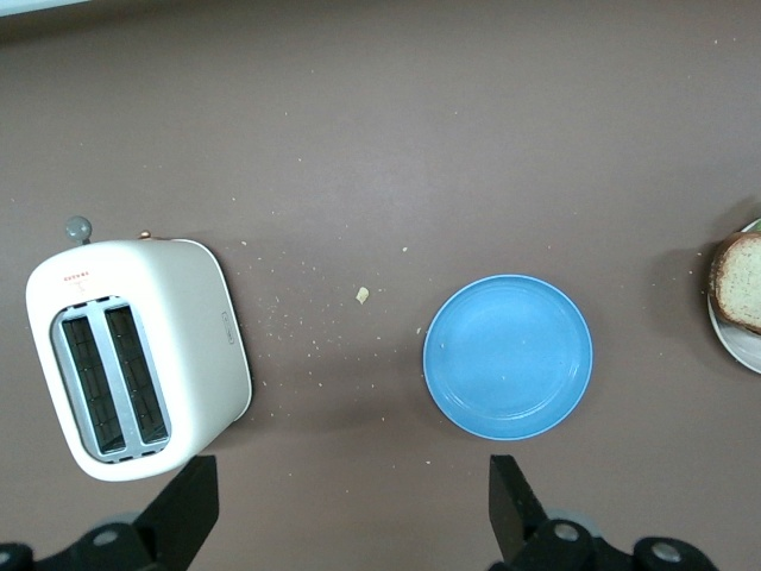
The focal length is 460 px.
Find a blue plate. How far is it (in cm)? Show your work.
Position in the image: (508, 342)
Opposite edges: (423, 357), (591, 357)
Apparent size = 591 - 423 = 168 px
True size ≈ 19.6 cm
Distance = focal length · true size / apparent size = 460 · 19.6 / 168 = 53.7 cm
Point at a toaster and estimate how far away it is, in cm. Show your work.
Position in the image: (133, 321)
Opposite edges: (111, 240), (172, 468)
Apparent size = √((172 - 111)² + (468 - 240)²) = 236 px
True size ≈ 21.4 cm
Distance = focal length · true size / apparent size = 460 · 21.4 / 236 = 41.7 cm
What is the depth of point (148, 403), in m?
0.429
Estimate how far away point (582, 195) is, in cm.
54.5
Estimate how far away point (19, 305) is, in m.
0.582
